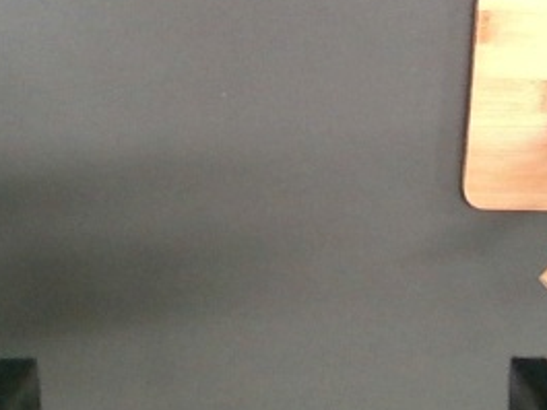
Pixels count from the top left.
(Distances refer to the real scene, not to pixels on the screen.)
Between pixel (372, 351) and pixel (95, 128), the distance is 26.6 centimetres.
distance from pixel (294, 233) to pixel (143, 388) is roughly 17.6 centimetres
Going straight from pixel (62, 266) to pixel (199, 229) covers 10.8 centimetres.
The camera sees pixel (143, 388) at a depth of 64.8 centimetres.
